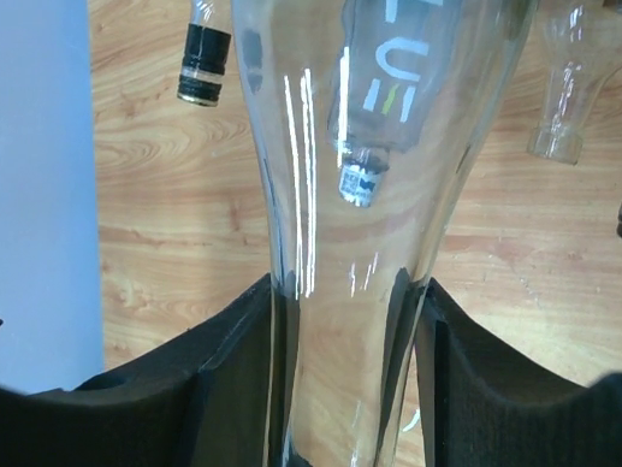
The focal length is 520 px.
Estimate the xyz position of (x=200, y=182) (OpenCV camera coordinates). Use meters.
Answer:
(-0.129, -0.061, 0.634)

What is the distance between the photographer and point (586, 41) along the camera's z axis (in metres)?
0.255

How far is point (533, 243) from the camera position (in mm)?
364

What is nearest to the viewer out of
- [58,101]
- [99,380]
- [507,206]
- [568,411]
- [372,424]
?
[568,411]

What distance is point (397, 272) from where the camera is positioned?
0.371 ft

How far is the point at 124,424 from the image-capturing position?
5.0 centimetres

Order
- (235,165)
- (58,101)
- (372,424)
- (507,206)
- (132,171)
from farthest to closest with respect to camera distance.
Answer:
(58,101) > (132,171) > (235,165) > (507,206) > (372,424)

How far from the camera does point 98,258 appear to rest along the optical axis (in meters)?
0.827

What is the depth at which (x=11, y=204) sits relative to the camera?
0.769 metres

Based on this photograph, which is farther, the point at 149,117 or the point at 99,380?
the point at 149,117

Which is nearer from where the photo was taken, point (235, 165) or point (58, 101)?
point (235, 165)

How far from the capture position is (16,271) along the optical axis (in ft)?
2.553

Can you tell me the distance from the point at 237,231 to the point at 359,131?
0.497 metres

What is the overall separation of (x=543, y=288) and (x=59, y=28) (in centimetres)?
77.4

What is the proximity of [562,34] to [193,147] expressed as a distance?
46.6 cm

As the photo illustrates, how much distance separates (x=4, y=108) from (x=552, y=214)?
733mm

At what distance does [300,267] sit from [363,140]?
30 mm

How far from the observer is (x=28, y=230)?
2.578 ft

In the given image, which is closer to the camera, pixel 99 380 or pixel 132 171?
pixel 99 380

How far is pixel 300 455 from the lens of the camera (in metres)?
0.127

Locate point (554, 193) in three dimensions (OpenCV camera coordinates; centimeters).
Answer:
(17.4, -2.9, 35.1)

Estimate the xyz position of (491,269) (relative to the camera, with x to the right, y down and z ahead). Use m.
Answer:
(0.140, 0.028, 0.388)

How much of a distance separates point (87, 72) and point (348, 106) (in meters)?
0.831
